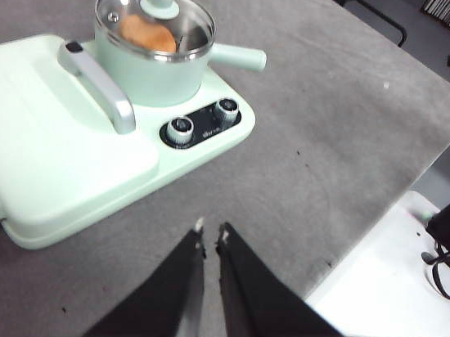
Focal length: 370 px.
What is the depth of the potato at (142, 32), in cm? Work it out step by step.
Actual span ≈ 7.7 cm
Endpoints: (119, 22), (176, 47)
Span in the image = √((176 − 119)² + (47 − 22)²) = 62 px
Depth = focal length × actual span / span in the image = 370 × 7.7 / 62 = 46.0 cm
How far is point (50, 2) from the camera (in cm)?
68.6
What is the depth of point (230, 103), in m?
0.527
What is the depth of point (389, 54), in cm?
88.6
